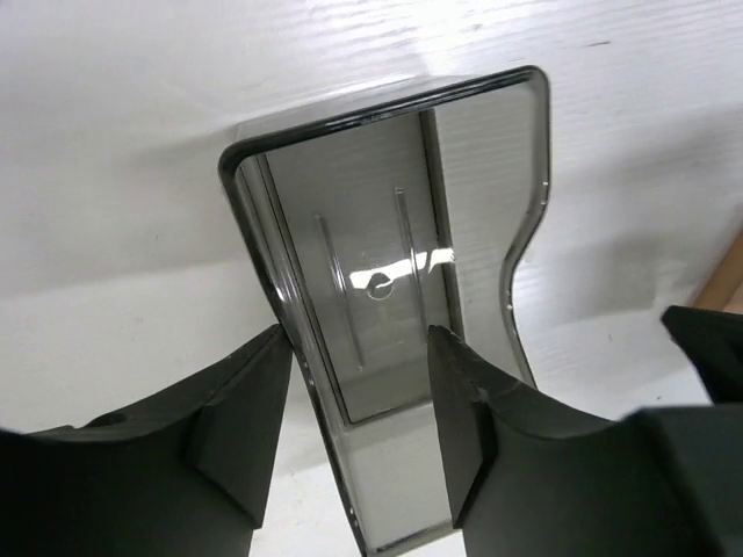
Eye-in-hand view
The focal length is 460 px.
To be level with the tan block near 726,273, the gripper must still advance 0.07 m.
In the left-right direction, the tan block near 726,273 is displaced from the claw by 0.19 m to the right.
